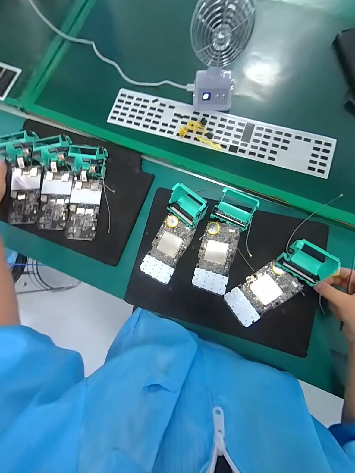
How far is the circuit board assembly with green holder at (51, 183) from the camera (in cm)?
38.3
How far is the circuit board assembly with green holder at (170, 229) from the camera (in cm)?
33.8
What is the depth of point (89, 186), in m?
0.361
